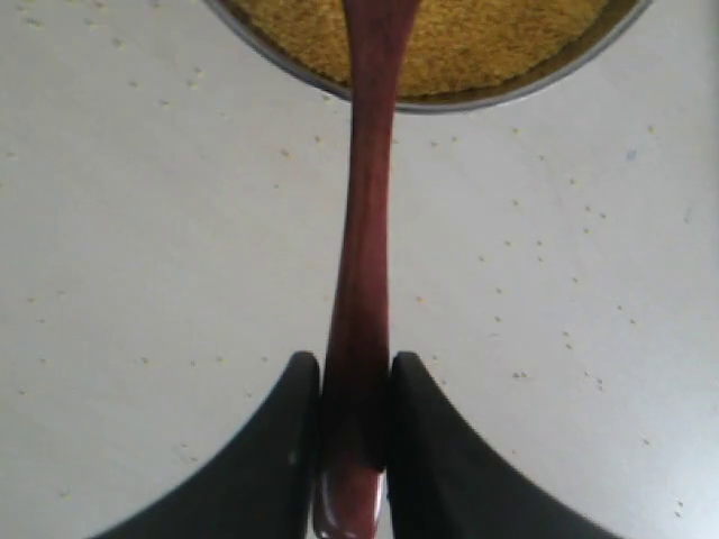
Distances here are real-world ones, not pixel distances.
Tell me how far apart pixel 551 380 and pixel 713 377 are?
0.080 metres

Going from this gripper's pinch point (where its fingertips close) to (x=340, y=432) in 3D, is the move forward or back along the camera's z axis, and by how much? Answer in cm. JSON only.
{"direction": "back", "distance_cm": 2.0}

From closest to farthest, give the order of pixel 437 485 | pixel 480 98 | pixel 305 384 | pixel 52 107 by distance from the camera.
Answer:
pixel 437 485
pixel 305 384
pixel 480 98
pixel 52 107

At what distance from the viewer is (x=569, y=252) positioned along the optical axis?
236 millimetres

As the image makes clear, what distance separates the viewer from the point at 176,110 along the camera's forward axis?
0.664ft

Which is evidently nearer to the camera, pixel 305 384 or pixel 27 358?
pixel 305 384

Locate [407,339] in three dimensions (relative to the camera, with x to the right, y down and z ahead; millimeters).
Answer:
(22, 41, 243)

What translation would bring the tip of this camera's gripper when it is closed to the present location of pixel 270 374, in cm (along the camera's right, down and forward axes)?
(-3.8, 2.4, 12.3)

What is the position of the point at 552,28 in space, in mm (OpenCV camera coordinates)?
(53, -60, 153)

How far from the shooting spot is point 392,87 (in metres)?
0.101

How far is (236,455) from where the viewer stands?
0.255 feet

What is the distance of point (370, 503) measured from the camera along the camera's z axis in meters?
0.101

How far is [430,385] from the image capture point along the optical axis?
0.102m

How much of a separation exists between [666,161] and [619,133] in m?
0.025

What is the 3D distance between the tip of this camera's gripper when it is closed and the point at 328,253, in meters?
0.111

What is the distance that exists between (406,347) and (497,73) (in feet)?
0.428

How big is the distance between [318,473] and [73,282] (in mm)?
161

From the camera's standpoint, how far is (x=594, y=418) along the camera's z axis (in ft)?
0.874

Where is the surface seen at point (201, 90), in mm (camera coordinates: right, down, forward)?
(-56, -56, 201)

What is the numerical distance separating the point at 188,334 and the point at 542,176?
15.9 cm

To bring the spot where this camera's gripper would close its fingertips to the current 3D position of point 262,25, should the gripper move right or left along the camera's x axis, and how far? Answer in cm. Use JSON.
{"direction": "left", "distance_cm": 2.4}

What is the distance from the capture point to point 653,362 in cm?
25.9

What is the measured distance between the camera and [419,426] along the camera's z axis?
3.41 inches

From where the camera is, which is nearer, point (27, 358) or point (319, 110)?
point (319, 110)

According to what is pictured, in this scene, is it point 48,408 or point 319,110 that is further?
point 48,408

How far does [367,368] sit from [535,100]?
15.1cm

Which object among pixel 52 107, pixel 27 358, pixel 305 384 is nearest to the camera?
pixel 305 384
